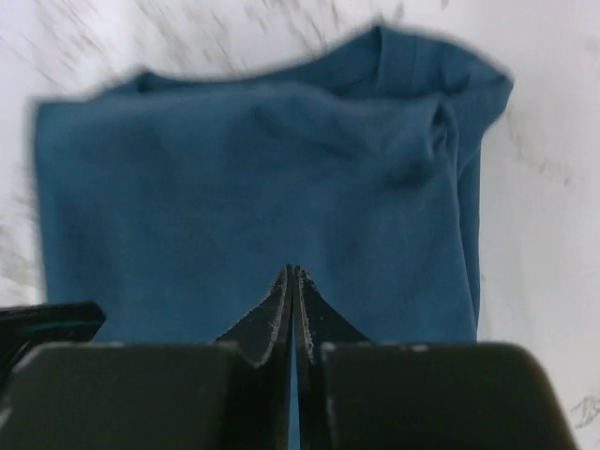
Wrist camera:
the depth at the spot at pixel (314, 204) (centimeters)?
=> ~19.4 centimeters
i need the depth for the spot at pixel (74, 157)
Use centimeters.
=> ~20.4 centimeters
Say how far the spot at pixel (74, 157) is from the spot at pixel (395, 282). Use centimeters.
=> ~18.8 centimeters
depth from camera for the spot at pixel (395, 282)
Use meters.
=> ~0.187 meters
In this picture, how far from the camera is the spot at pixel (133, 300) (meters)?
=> ~0.209 meters
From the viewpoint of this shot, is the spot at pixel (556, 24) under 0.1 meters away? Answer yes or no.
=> no
